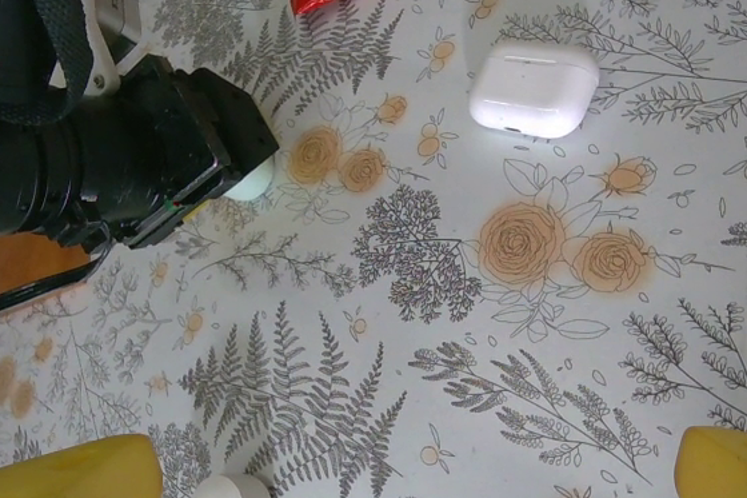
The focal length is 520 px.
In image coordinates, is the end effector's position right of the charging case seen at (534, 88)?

no

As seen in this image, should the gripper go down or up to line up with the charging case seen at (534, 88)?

up

